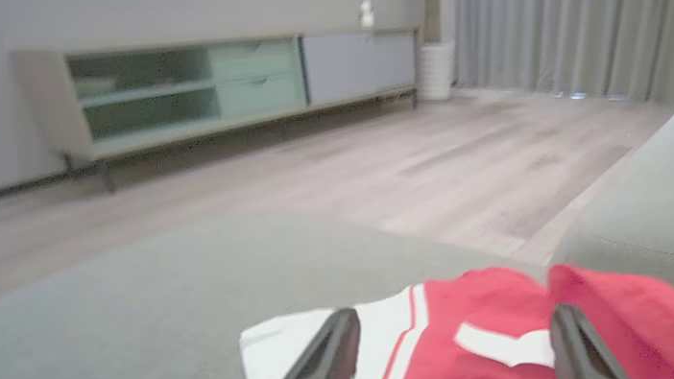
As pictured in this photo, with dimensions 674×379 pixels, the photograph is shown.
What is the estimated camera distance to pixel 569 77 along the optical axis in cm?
349.5

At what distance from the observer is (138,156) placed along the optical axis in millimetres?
2517

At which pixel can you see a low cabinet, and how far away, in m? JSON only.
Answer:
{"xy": [217, 82], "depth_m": 2.264}

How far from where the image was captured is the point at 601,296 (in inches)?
8.12

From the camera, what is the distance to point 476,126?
2.701 metres

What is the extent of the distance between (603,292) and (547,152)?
6.788 feet

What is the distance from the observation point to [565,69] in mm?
3506

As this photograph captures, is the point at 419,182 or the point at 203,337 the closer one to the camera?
the point at 203,337

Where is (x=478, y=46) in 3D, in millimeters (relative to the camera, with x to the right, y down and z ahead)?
(1149, -1163, 3967)

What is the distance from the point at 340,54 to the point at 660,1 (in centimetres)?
215.0

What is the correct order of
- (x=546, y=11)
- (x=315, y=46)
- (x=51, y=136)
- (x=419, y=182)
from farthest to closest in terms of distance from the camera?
(x=546, y=11), (x=315, y=46), (x=51, y=136), (x=419, y=182)

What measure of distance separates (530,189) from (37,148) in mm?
1848

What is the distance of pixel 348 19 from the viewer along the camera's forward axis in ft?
10.415

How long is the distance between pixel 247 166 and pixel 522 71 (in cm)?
251.8

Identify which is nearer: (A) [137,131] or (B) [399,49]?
(A) [137,131]

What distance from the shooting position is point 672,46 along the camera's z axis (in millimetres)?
2969

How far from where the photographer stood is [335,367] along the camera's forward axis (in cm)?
9.0

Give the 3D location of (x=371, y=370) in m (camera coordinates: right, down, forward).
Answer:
(0.017, 0.102, 0.261)
